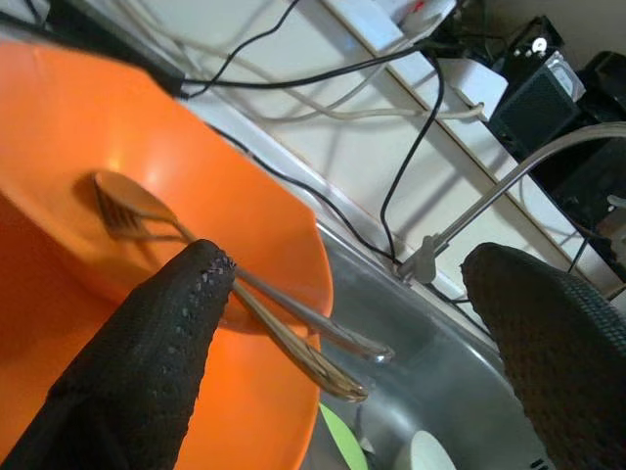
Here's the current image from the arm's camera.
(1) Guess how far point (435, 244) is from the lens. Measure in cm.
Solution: 58.8
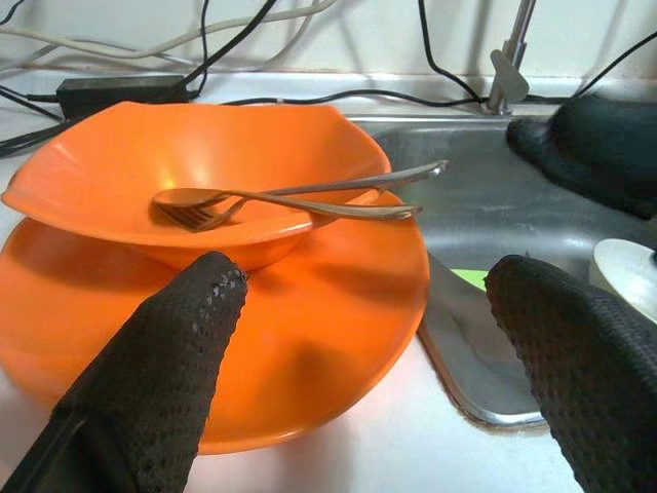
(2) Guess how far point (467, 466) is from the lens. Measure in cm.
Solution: 15.3
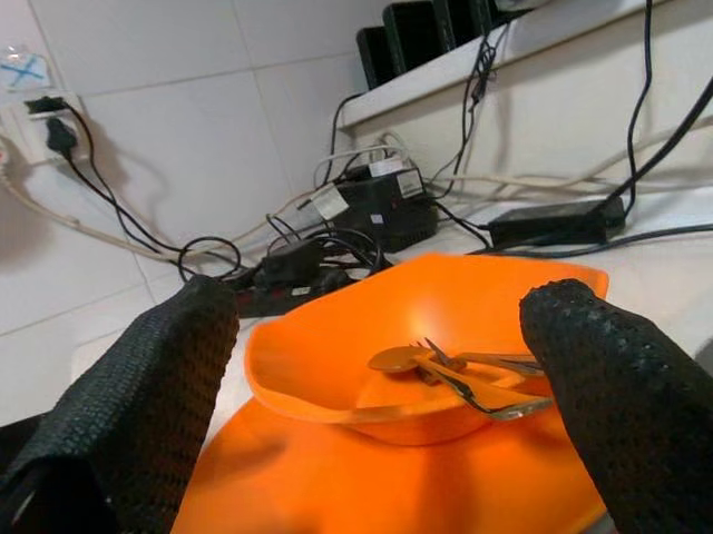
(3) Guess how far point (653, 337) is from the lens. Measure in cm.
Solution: 6.9
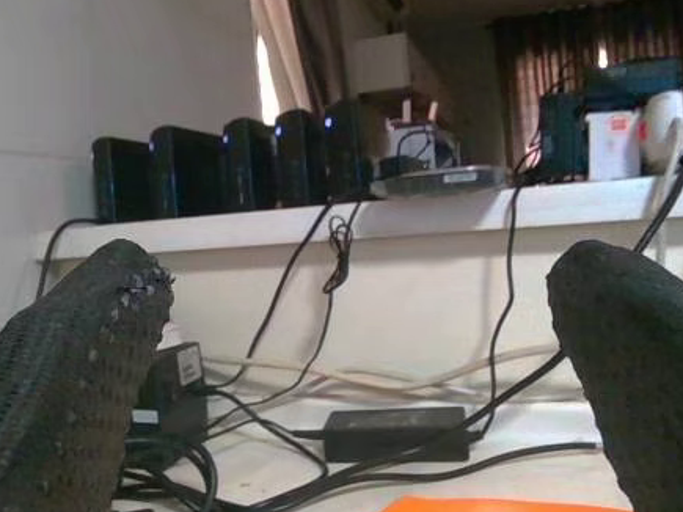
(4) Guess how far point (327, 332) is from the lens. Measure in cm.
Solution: 67.8
